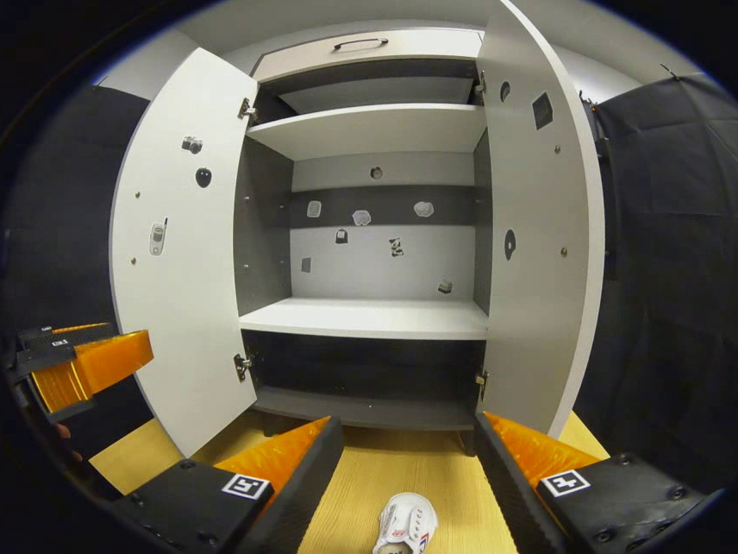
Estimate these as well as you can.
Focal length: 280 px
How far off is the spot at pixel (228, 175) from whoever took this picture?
About 43.9 centimetres.
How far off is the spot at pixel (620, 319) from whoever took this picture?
About 64.8 centimetres.
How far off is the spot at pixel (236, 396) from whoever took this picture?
About 44.4 centimetres.
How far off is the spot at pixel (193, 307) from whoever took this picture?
About 37.3 centimetres.
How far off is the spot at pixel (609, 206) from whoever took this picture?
About 69.3 centimetres.
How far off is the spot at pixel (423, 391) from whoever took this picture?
About 54.1 centimetres.
